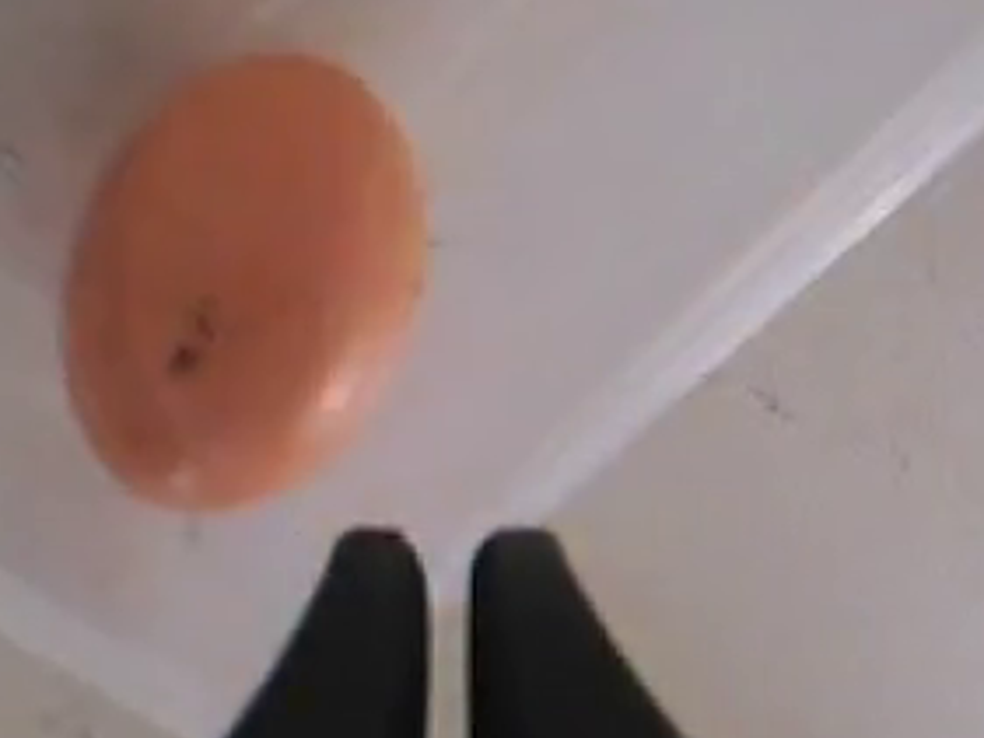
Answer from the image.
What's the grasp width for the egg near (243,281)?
4.1 centimetres
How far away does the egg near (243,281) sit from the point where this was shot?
19.7 centimetres
